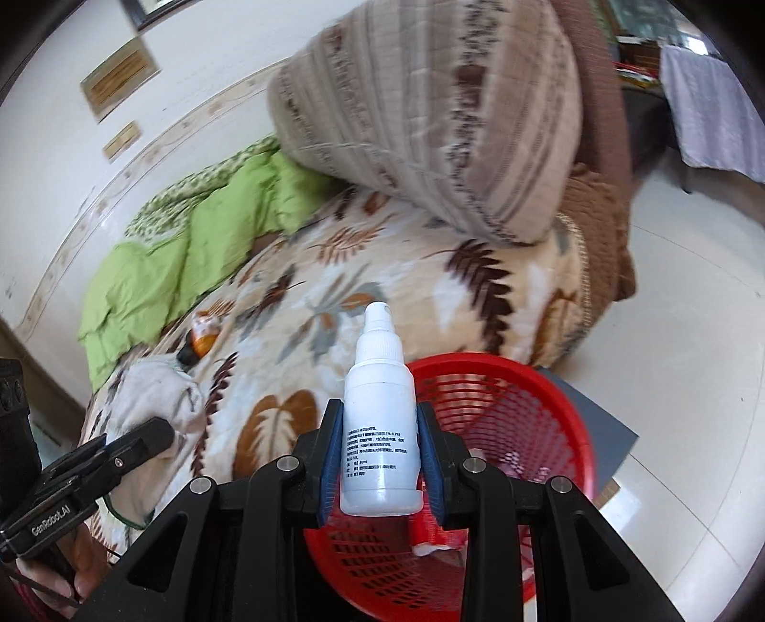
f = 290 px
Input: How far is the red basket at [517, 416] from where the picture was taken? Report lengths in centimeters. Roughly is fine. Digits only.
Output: 23
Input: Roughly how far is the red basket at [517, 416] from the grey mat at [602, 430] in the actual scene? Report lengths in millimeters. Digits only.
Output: 171
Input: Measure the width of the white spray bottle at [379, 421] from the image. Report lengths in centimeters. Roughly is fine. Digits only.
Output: 3
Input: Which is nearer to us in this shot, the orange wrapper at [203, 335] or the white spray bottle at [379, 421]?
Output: white spray bottle
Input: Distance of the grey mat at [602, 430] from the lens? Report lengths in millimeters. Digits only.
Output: 268
